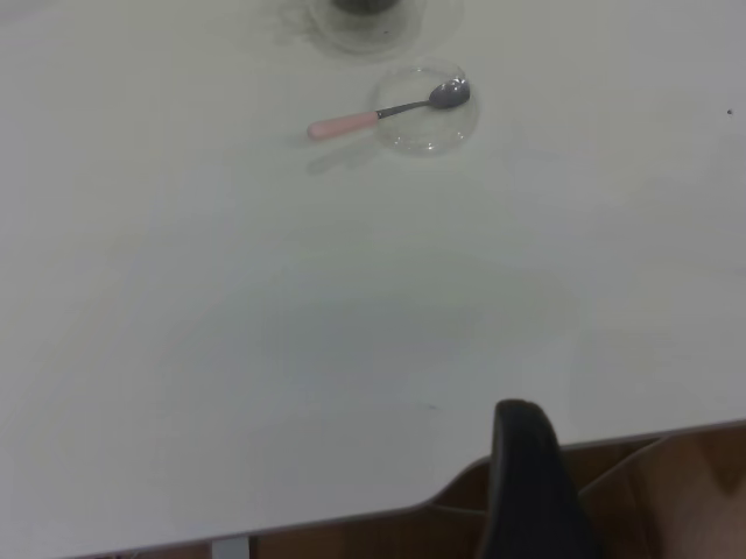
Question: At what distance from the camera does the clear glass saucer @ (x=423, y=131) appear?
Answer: About 0.570 metres from the camera.

